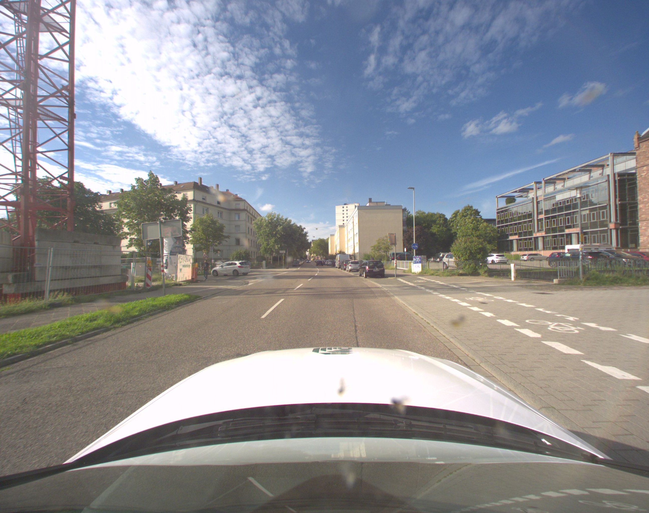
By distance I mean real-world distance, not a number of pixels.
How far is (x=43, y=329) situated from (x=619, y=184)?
205 feet

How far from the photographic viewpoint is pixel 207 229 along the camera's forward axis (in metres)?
31.5

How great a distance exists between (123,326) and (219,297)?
4.59m

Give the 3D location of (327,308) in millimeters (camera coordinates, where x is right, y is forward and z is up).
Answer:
(-61, 7478, -1614)

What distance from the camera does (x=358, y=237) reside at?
66.7 m

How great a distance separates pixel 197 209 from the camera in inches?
1953

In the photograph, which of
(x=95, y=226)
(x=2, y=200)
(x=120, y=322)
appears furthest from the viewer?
(x=95, y=226)

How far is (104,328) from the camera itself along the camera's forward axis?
5821 millimetres

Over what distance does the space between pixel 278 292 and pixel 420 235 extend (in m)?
60.4

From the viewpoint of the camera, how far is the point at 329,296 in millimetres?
9791

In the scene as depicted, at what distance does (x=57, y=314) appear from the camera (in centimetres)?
723

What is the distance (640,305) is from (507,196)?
2824 inches

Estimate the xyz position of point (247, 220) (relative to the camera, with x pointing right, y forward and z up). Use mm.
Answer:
(-20521, 60888, 8674)

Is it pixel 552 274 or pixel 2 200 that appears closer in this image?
pixel 2 200

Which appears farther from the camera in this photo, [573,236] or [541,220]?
[541,220]

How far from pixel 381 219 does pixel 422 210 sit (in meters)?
13.9

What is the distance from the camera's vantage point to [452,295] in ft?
30.8

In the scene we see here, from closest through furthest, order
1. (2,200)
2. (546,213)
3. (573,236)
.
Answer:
(2,200), (573,236), (546,213)

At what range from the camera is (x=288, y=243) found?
4844 cm

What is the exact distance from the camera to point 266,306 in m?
7.98

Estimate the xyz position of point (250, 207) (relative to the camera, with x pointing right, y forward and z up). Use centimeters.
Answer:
(-2128, 6580, 1273)

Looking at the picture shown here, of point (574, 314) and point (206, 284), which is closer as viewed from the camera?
point (574, 314)

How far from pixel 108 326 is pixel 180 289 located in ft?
26.1
